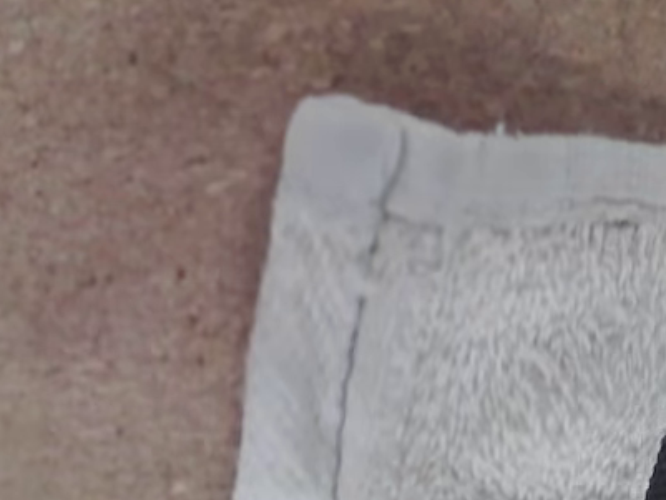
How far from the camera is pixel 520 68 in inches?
4.17

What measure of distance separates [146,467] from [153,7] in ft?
0.19

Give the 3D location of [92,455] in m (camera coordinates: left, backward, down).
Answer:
(0.031, -0.113, 0.027)

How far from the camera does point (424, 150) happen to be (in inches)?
4.20

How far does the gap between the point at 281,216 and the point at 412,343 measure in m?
0.02

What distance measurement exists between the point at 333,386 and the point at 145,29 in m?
0.05

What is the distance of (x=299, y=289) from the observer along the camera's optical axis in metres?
0.11

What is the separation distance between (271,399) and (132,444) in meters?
0.02

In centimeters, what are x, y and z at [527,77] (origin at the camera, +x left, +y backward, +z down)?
(-2.3, -10.6, -2.1)

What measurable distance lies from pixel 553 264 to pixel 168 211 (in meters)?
0.05

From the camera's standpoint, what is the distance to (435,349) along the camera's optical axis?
11.0 centimetres

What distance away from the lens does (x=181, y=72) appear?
0.346 feet

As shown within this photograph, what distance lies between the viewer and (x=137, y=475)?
0.372 ft

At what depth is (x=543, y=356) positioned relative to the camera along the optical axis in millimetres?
111

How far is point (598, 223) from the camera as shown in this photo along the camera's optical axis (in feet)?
0.36

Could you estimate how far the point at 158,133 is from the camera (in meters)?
0.11

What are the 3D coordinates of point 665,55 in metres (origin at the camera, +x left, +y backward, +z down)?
(-0.042, -0.106, -0.024)
